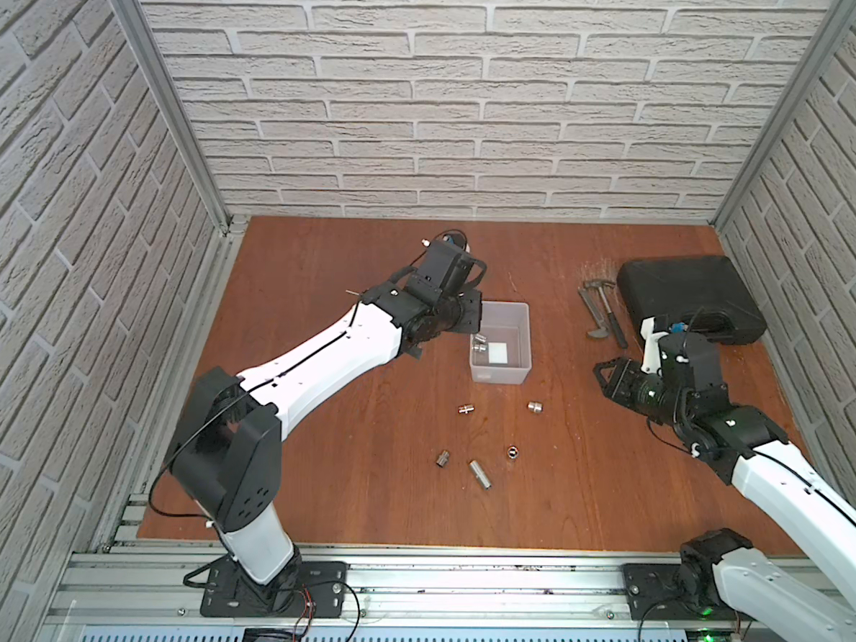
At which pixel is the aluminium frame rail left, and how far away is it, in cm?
(231, 235), 123.2 cm
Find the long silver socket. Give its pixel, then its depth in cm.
(476, 469), 86.0 cm
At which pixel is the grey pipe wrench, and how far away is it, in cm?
(599, 332), 103.9 cm
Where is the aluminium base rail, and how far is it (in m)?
(510, 609), 0.748 m
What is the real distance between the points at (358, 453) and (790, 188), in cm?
96.3
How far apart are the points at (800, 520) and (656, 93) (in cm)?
78.5
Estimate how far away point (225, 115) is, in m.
1.051
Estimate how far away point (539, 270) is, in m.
1.149
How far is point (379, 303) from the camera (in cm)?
61.5
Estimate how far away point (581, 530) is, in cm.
81.4
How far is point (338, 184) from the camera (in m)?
1.190
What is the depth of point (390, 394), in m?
0.954
